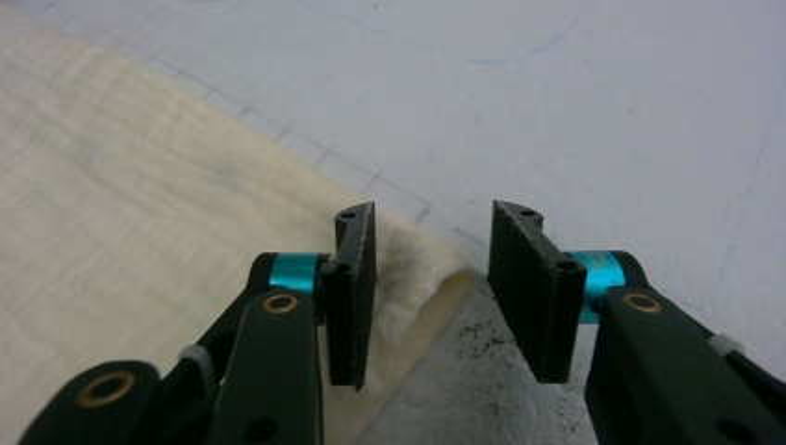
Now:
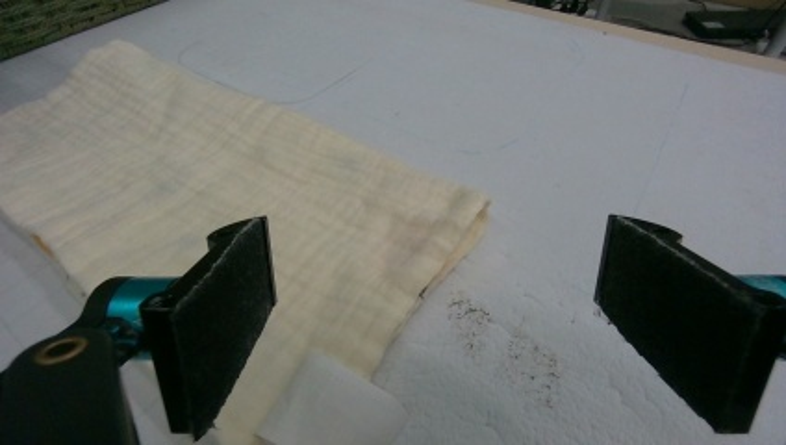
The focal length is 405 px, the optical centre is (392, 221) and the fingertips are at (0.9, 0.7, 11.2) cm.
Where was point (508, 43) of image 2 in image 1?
out of view
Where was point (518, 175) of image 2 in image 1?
[562, 96]
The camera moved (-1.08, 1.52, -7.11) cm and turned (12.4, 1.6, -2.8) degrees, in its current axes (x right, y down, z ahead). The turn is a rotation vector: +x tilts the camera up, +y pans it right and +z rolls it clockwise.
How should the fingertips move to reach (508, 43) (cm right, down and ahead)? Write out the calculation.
Same point in image 1: out of view, so can't triangulate
Estimated depth ≈ 31.9 cm
Right of the camera ≈ 9.2 cm
Down from the camera ≈ -14.2 cm
Offset = (right, down, depth) − fingertips = (9.2, -14.2, 31.9) − (0.9, 0.7, 11.2) = (8.3, -14.9, 20.7) cm
Would closing now pinch that exact spot? no
